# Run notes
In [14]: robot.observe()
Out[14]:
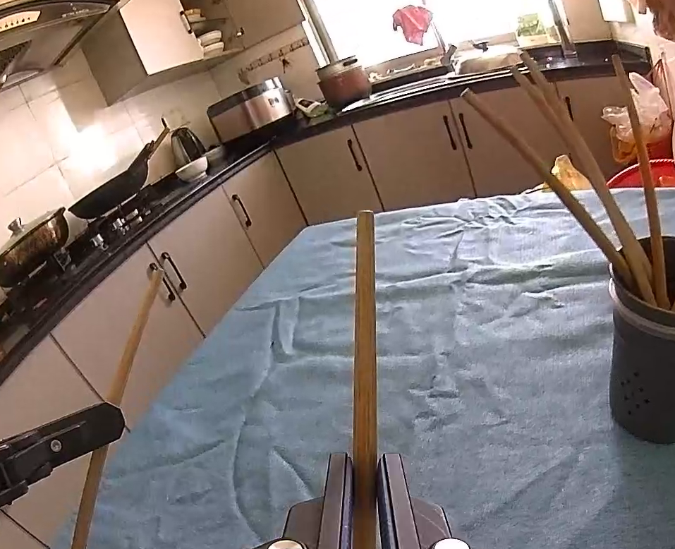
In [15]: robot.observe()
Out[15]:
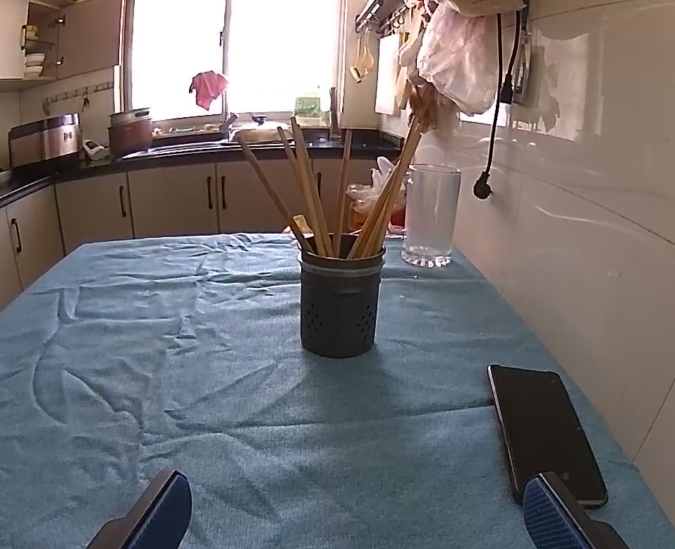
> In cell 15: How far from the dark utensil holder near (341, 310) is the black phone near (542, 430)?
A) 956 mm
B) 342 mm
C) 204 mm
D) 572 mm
C
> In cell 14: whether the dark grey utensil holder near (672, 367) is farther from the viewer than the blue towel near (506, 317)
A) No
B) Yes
A
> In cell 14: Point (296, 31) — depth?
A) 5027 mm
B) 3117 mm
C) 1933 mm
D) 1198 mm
C
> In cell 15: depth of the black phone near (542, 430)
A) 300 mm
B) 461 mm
A
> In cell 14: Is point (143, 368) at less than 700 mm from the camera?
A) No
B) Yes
A
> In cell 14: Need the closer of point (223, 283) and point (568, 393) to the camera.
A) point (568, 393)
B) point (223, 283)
A
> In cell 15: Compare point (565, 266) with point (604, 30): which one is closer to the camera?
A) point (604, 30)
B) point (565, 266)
A
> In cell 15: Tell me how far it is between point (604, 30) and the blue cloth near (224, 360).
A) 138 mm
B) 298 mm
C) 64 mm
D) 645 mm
D
